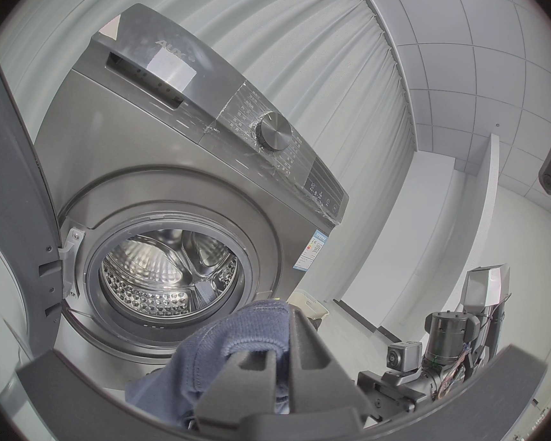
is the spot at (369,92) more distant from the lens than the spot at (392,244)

No.

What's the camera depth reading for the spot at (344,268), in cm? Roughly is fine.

185

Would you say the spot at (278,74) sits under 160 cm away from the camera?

Yes.

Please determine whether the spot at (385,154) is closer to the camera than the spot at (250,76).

No.

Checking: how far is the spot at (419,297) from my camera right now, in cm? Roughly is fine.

166

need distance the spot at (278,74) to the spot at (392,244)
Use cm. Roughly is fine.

238

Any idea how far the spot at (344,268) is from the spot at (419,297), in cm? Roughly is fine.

123

